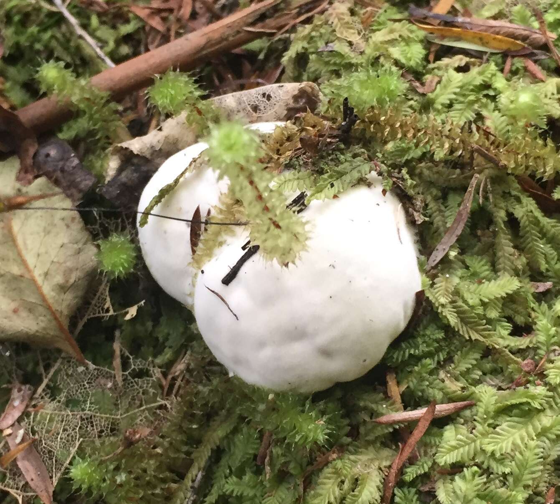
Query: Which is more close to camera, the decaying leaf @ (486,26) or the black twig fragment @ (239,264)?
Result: The black twig fragment
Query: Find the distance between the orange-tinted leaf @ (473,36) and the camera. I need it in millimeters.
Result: 156 mm
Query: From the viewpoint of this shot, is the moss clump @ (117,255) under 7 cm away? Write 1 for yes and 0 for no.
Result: 0
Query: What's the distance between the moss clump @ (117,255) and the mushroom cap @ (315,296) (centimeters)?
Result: 4.9 cm
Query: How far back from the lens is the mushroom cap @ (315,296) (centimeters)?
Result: 13.1 cm
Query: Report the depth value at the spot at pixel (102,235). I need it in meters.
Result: 0.169 m
